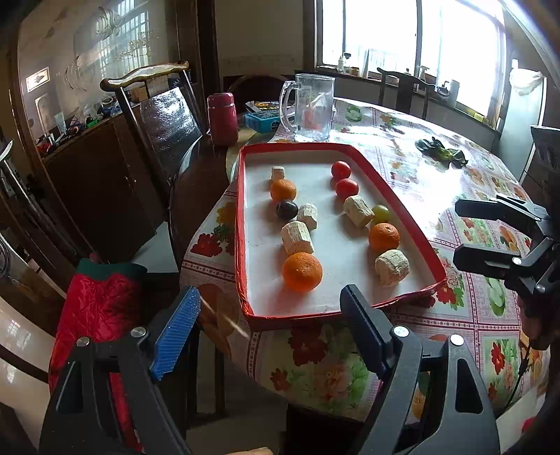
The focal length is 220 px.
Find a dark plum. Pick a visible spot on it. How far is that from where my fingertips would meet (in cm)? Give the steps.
Where the fingertips would meet: at (268, 285), depth ≈ 13.1 cm
Dark plum: at (286, 209), depth ≈ 24.8 cm
Forward = object depth - fingertip depth = 24.8 - 13.1 = 11.7 cm
Right of the fingertips ≈ 2.0 cm
Down from the fingertips ≈ -5.8 cm
Straight-line distance = √(forward² + right² + down²) = √(11.7² + 2.0² + (-5.8)²) = 13.2 cm
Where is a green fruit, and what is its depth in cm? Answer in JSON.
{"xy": [380, 212], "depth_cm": 24.2}
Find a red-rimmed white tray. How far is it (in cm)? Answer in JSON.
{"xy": [241, 228], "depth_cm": 22.4}
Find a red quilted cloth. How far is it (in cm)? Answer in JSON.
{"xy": [98, 305], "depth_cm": 35.8}
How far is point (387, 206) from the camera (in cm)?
27.0
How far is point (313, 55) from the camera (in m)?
1.273
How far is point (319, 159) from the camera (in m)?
0.366
